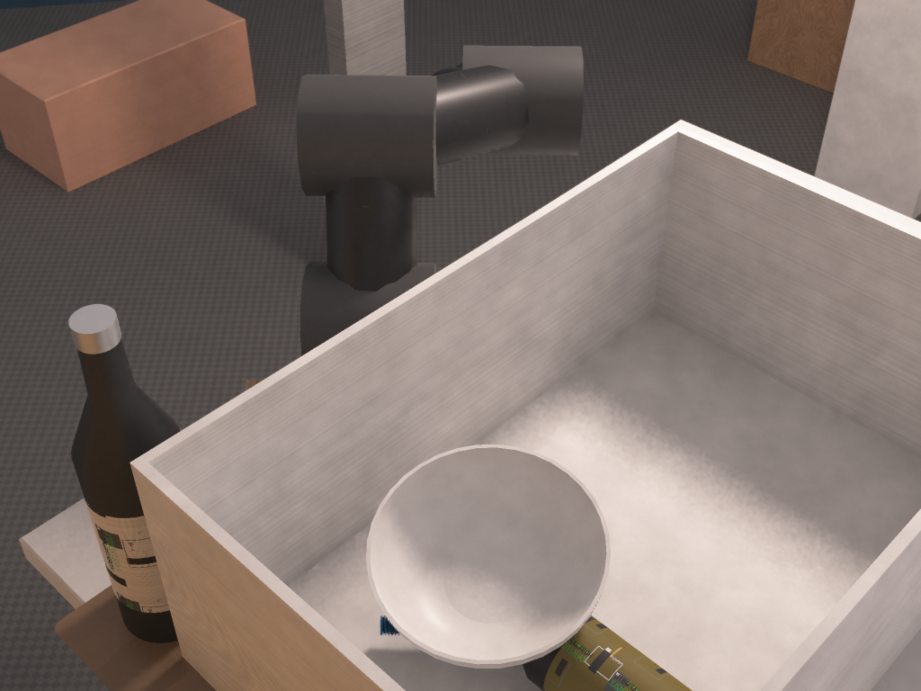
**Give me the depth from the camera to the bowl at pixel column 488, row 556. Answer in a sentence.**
Relative to the camera, the bowl at pixel column 488, row 556 sits at a depth of 35.3 inches.

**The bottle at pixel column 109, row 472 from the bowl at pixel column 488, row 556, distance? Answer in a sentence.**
The distance from the bottle at pixel column 109, row 472 to the bowl at pixel column 488, row 556 is 11.4 inches.

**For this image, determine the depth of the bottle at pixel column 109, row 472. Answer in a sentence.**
The depth of the bottle at pixel column 109, row 472 is 31.4 inches.

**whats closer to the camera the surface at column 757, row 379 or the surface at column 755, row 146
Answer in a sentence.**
Between the surface at column 757, row 379 and the surface at column 755, row 146, the one more in the foreground is the surface at column 757, row 379.

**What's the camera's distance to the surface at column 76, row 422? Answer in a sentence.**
From where the picture was taken, the surface at column 76, row 422 is about 87.7 inches away.

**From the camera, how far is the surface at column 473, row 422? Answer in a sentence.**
From the viewpoint of this photo, the surface at column 473, row 422 is 41.6 inches away.

